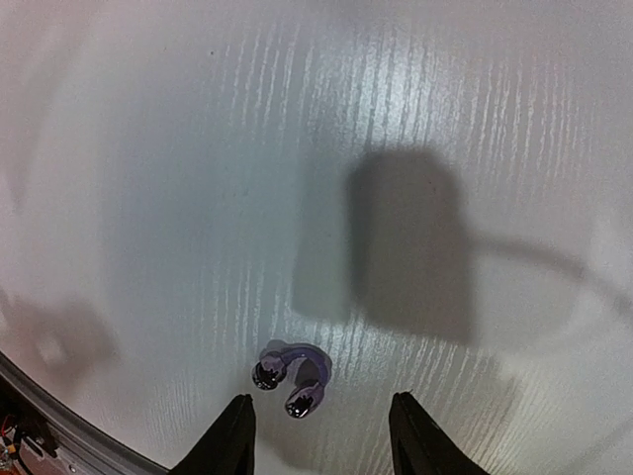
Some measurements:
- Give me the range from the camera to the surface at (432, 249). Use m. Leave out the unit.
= 0.111
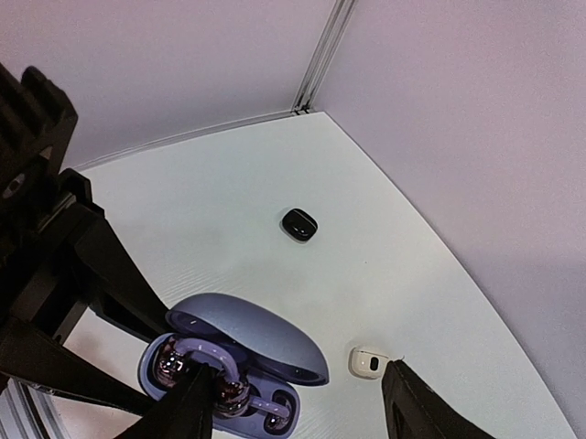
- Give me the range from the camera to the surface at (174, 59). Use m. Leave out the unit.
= 0.453
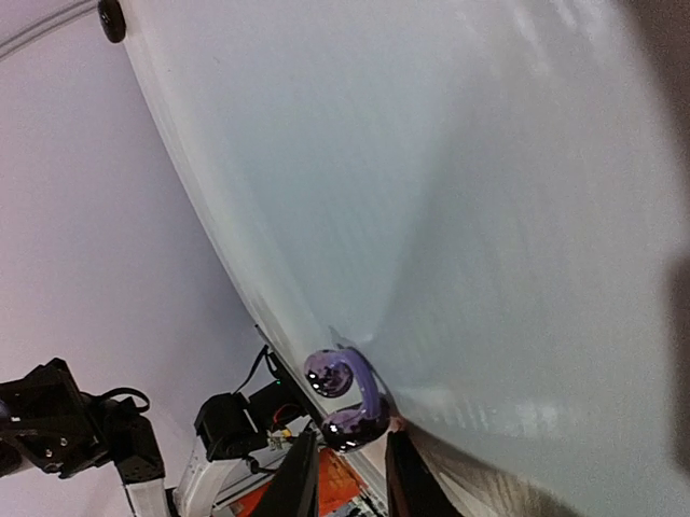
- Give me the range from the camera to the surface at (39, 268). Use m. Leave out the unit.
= 0.504
